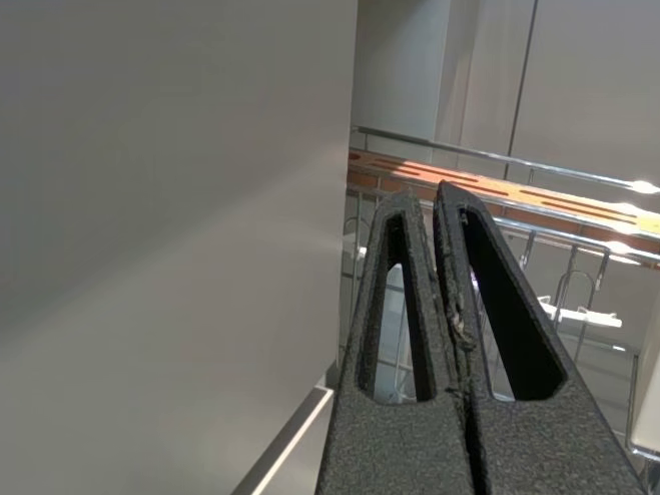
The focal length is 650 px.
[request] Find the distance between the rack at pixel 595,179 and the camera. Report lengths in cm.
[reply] Maybe 76.7 cm.
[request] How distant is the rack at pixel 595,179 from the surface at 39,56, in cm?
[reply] About 68.5 cm apart.
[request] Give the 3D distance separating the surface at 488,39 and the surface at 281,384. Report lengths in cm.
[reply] Close to 50.7 cm.
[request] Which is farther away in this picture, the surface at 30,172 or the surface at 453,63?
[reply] The surface at 453,63 is the farther one.
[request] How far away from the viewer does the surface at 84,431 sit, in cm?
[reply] The surface at 84,431 sits about 30.1 cm away.
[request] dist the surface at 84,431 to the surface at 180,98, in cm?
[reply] That's roughly 15.8 cm.
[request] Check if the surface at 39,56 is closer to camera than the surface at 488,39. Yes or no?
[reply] Yes.
